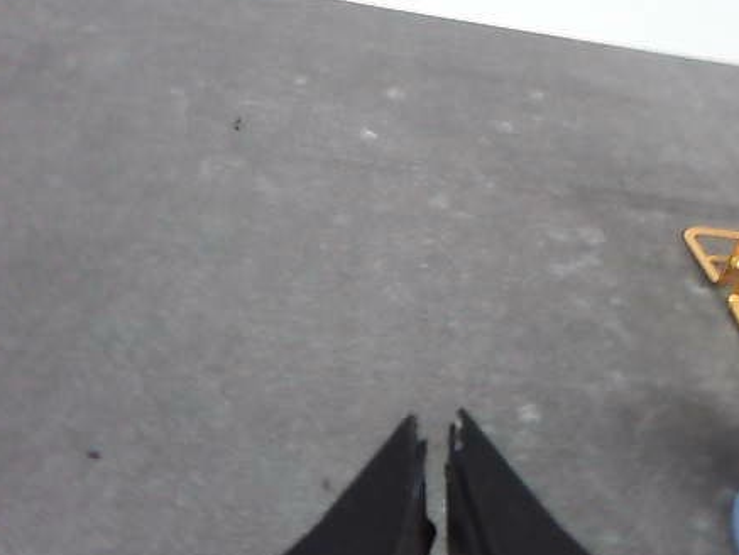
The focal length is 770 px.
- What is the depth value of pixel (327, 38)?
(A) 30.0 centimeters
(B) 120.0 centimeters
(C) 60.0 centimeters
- (C) 60.0 centimeters
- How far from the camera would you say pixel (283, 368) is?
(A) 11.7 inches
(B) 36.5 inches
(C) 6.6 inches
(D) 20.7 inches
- (A) 11.7 inches
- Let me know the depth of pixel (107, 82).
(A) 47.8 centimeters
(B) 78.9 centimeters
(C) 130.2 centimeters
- (A) 47.8 centimeters
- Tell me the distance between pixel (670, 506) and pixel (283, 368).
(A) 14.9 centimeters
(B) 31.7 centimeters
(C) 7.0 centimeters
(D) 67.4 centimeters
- (A) 14.9 centimeters
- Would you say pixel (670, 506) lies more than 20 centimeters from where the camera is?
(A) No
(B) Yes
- (B) Yes
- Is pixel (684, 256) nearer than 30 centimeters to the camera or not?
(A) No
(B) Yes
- (A) No
